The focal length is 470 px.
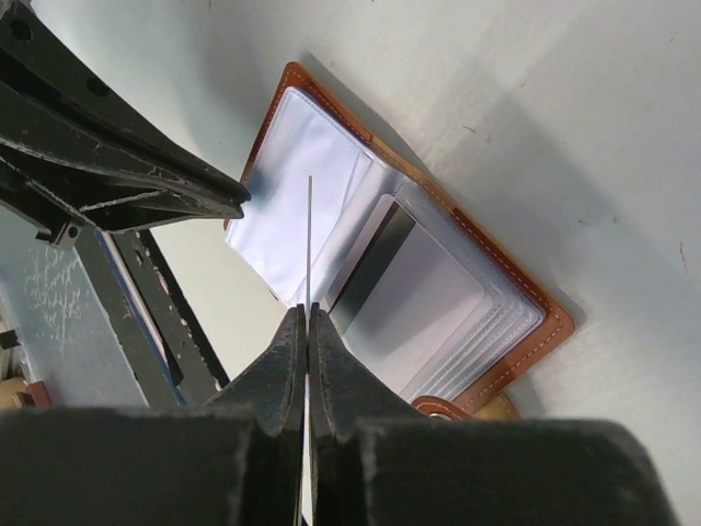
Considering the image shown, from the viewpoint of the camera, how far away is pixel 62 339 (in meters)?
0.543

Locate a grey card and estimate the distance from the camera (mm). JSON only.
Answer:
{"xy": [414, 296], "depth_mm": 180}

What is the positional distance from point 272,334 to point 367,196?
11.7 centimetres

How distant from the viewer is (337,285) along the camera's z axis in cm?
20.8

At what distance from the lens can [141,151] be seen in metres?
0.202

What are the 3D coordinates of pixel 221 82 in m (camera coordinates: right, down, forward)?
(-0.071, -0.099, 0.253)

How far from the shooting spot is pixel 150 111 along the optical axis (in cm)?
30.7

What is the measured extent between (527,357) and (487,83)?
0.094 m

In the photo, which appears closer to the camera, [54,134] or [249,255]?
[54,134]

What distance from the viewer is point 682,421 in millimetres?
147

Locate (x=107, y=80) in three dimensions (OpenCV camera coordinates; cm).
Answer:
(-18.3, -13.7, 34.0)

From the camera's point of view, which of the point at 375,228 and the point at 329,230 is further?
the point at 329,230

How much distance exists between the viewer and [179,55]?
27.3 cm

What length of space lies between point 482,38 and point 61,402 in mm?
677

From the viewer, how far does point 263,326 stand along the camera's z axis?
27.5cm

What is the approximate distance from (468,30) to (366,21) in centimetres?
4.5

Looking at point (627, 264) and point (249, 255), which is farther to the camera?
point (249, 255)

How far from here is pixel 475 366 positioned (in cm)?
17.6
